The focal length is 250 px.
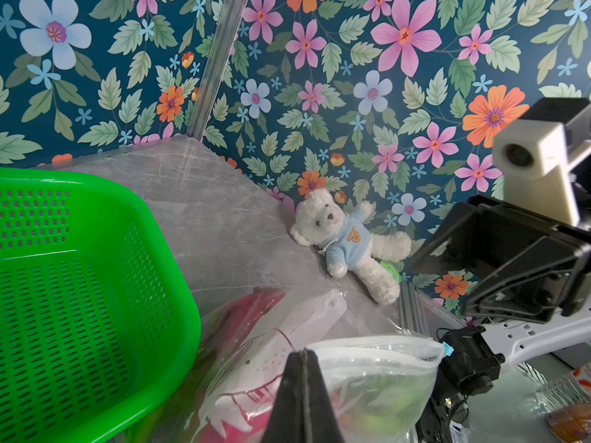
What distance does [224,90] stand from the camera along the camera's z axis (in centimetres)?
68.8

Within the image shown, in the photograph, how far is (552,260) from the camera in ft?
0.506

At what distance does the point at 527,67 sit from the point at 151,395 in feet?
2.584

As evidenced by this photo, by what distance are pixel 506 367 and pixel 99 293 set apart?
59.4 centimetres

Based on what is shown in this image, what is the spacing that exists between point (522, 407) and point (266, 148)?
945mm

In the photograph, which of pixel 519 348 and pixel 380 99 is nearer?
pixel 519 348

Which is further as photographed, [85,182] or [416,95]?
[416,95]

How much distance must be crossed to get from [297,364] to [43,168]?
549 mm

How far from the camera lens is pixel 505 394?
615 millimetres

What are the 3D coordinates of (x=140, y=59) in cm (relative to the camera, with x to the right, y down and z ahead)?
(-28.9, -28.3, 47.8)

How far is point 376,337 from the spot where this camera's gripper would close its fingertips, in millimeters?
82

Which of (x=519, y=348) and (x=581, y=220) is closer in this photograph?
(x=581, y=220)

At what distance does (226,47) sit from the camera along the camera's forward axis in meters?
0.626

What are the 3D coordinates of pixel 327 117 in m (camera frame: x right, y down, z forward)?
(0.084, -0.254, 0.642)

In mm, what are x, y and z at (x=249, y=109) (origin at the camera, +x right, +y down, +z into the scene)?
(-126, -289, 692)

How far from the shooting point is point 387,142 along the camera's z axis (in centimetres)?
62.7

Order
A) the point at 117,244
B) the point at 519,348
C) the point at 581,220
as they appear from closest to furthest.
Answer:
1. the point at 581,220
2. the point at 117,244
3. the point at 519,348

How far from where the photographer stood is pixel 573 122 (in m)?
0.144

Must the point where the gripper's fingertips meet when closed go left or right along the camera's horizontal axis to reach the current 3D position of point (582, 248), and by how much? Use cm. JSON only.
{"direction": "right", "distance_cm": 18.5}

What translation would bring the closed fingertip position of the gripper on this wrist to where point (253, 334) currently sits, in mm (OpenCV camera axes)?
(-42, 43, 127)

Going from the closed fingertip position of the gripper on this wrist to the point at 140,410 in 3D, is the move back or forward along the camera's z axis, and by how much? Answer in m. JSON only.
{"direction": "forward", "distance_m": 0.098}

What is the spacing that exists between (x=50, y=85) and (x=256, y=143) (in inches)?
16.87

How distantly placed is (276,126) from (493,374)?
2.217 ft

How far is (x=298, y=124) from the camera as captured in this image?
671mm

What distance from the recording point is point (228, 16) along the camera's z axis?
0.588 m

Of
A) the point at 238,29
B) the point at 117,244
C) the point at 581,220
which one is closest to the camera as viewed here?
the point at 581,220

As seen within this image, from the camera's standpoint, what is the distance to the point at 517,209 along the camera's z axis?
206 millimetres
